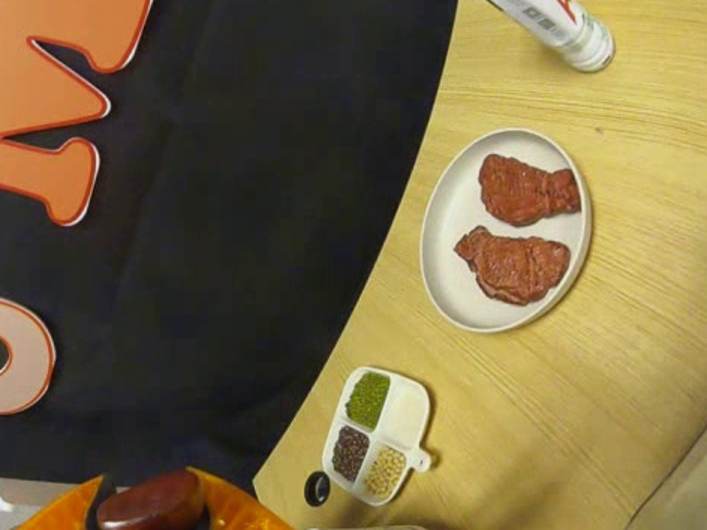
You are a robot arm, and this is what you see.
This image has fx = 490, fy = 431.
Along the camera's viewing axis, the point at [60, 264] is 54.4 centimeters out.
The estimated depth of the point at [321, 83] from the camera is 61.2 centimeters.
The point at [336, 363] appears at a camera distance of 70.2 centimeters.
